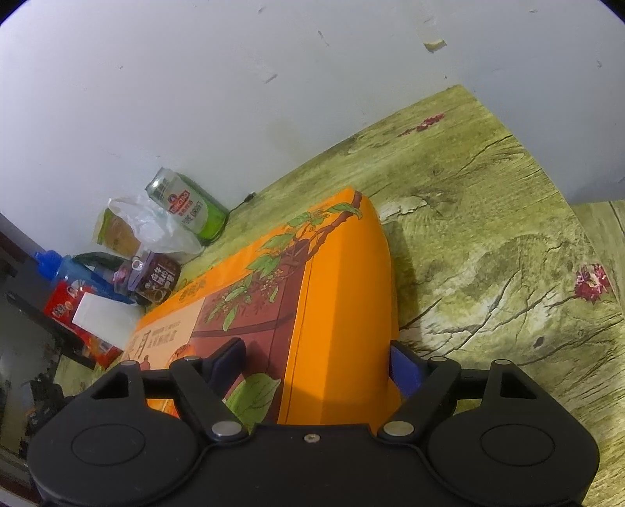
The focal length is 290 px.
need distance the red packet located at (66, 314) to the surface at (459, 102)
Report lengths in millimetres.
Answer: 968 mm
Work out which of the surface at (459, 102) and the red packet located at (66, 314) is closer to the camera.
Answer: the surface at (459, 102)
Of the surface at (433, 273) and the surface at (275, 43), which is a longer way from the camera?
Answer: the surface at (275, 43)
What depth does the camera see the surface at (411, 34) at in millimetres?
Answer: 272 mm
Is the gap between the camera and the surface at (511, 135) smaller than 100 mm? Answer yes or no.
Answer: no
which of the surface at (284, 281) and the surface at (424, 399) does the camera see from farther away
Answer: the surface at (284, 281)
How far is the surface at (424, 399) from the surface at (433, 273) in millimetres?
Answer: 156 mm
